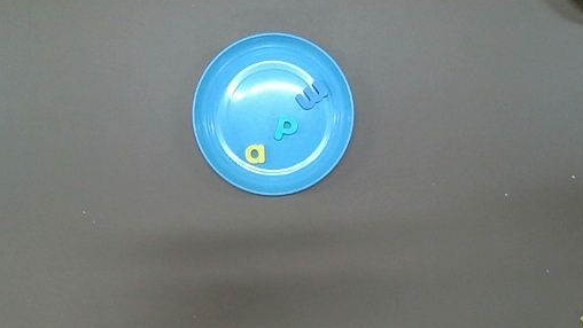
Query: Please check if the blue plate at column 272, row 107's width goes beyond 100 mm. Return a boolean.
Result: True
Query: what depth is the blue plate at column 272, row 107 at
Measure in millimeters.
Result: Approx. 561 mm
